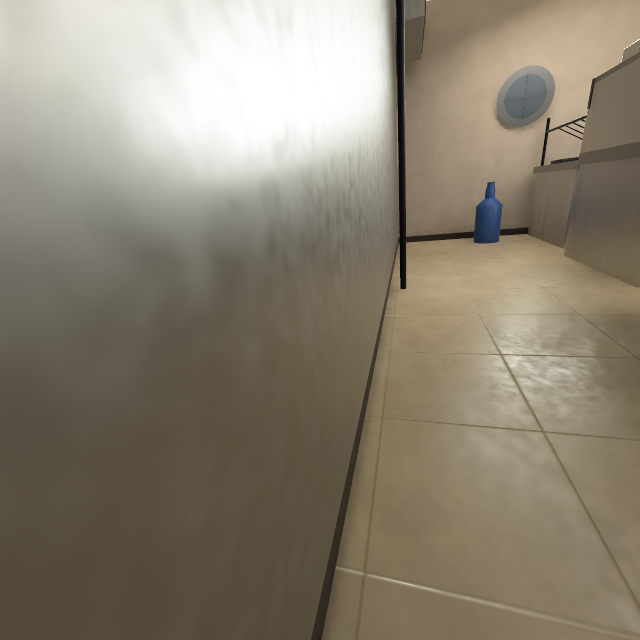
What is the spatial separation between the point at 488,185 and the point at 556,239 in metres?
1.10

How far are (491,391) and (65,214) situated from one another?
1461 mm

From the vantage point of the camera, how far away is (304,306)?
1.733ft

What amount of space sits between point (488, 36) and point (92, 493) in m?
5.69

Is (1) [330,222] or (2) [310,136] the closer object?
(2) [310,136]

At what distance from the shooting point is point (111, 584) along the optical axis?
0.610ft

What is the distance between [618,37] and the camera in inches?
140.75

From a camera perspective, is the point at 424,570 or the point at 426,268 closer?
the point at 424,570

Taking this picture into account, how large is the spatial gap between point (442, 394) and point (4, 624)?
4.453 feet

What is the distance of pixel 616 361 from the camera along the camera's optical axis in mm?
1383

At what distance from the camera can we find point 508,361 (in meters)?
1.48

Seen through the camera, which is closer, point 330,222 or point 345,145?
point 330,222

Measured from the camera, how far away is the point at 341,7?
82.4 cm

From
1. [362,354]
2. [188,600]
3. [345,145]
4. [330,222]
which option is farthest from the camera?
[362,354]

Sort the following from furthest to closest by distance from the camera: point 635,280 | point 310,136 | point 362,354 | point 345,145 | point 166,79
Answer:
point 635,280 > point 362,354 > point 345,145 > point 310,136 > point 166,79

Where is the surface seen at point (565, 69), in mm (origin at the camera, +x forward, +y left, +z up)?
(3792, -3060, 3122)

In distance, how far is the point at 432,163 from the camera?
14.899ft

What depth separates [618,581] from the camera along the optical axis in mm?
657

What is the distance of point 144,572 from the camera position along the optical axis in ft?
0.69

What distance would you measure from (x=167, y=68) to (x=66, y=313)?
20.0 centimetres

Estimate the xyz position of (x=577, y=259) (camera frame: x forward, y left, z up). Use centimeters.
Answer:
(292.0, -247.1, 58.1)

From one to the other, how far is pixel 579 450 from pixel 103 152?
1344 mm

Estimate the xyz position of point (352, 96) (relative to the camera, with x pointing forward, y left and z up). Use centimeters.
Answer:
(98.1, -10.5, 72.0)
